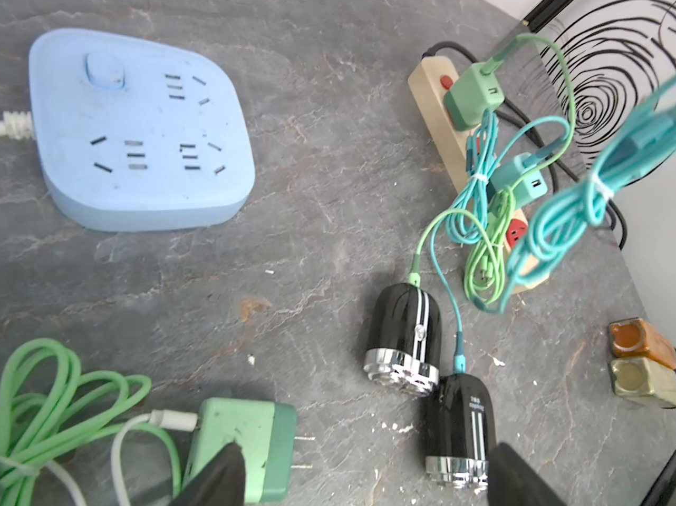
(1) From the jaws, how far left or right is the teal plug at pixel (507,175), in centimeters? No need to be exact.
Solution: 13 cm right
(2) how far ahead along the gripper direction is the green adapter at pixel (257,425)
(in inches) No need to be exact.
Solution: 2 in
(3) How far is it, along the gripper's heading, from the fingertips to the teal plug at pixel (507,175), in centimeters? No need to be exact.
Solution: 25 cm
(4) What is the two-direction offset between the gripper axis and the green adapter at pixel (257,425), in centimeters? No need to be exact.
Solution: 5 cm left and 6 cm down
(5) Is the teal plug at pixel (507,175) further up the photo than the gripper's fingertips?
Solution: yes
